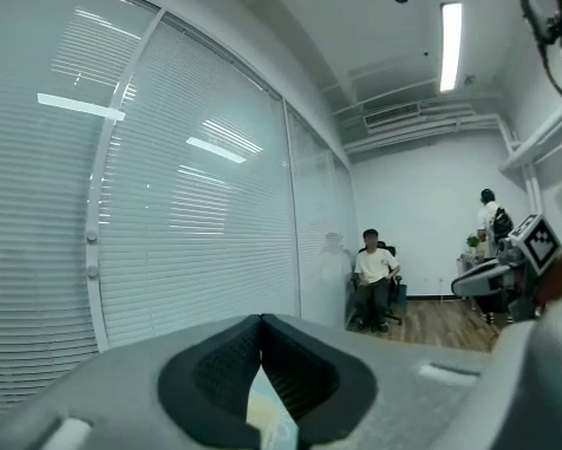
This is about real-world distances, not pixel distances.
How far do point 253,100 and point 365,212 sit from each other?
2830mm

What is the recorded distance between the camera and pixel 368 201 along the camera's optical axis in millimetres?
3165

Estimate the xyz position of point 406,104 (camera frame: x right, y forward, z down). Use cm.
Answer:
(204.7, 227.8, -192.7)

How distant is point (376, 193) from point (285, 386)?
140.49 inches

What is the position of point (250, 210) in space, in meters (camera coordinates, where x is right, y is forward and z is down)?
(-0.153, 0.901, -0.074)

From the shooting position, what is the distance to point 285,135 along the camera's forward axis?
1327mm

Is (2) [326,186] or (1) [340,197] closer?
(2) [326,186]

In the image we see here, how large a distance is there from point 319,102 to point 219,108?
209.5 centimetres

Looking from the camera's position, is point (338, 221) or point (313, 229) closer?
point (313, 229)

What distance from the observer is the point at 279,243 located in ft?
3.544

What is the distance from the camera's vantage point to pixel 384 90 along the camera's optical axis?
7.668ft

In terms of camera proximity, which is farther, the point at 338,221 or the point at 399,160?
the point at 399,160

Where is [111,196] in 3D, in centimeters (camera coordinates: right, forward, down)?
(-49.0, 38.7, -8.9)

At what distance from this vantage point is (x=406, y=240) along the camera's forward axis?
282.9 cm

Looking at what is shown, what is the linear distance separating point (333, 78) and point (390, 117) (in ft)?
3.630

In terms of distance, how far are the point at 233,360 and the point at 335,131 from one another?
10.927 ft

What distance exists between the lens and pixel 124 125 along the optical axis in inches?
16.44

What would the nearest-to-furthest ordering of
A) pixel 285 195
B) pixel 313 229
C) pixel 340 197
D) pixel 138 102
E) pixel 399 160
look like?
pixel 138 102 < pixel 285 195 < pixel 313 229 < pixel 340 197 < pixel 399 160

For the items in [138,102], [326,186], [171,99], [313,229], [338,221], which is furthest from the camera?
[338,221]

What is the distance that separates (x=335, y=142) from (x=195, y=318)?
2905 mm

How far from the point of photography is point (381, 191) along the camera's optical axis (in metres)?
3.060

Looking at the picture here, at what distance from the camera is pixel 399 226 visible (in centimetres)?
289.8

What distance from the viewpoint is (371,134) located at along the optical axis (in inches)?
106.45
